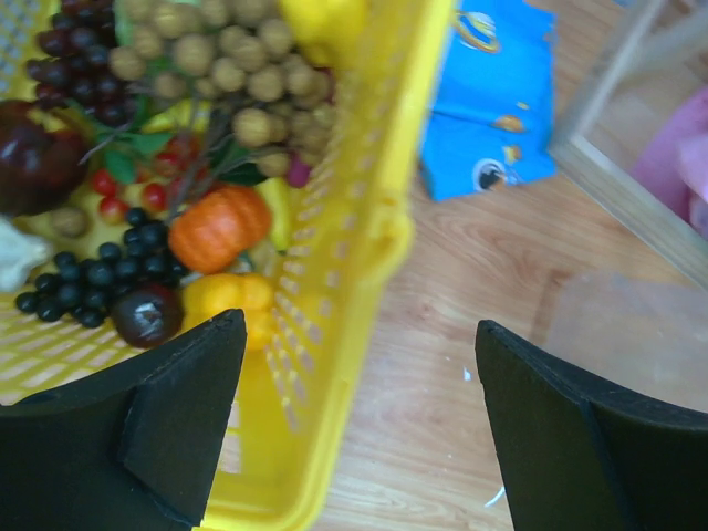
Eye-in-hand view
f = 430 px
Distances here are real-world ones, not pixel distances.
Between the spot at x=371, y=368 and the spot at x=321, y=55, the distance is 28.8 cm.
Depth-wise, of the spot at x=339, y=216 and the spot at x=371, y=368, the nearer is the spot at x=339, y=216.
The camera sees the spot at x=608, y=293 at a depth of 50.3 cm.
Seen from the camera, the spot at x=451, y=490 lies at a depth of 45.2 cm.
